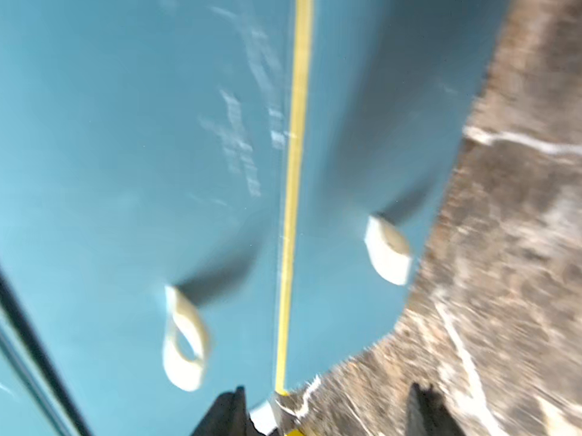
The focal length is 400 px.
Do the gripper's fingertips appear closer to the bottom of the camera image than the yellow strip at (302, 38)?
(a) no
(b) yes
b
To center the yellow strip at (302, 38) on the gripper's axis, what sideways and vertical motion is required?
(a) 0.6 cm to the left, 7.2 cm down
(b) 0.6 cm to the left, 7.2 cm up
b
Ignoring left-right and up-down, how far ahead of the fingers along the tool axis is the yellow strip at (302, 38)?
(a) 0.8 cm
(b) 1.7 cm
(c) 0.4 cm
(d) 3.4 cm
d
